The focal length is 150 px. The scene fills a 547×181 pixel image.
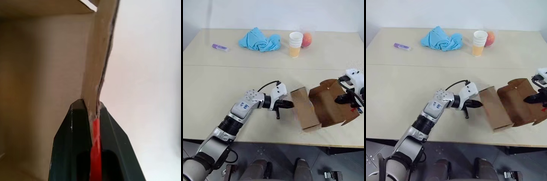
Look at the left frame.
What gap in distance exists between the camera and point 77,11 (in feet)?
0.390

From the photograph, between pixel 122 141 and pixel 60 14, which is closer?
pixel 122 141

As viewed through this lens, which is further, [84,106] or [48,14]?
[48,14]

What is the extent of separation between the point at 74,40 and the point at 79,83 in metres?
0.037

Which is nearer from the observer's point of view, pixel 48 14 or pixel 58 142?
pixel 58 142

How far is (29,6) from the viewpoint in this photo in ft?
0.364

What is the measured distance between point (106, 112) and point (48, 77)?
0.072 meters

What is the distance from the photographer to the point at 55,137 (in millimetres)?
65

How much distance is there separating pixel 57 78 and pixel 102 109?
0.212ft

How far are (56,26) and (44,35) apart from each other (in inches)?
0.51

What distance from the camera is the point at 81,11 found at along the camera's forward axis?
120 mm

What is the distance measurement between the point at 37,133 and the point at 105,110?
0.265 ft

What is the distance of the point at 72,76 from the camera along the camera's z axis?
12.4 centimetres

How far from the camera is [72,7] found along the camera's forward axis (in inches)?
4.51

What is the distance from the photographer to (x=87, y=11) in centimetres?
11.9

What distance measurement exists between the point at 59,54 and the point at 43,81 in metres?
0.027

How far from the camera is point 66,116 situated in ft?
0.239

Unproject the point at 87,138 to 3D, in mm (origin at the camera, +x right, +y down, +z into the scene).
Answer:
(-1, 20, 63)

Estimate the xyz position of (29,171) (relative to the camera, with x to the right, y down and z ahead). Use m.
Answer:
(-0.055, 0.074, 0.130)

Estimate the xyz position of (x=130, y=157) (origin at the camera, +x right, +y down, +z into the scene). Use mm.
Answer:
(16, 27, 61)

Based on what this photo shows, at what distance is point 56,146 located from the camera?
62 millimetres
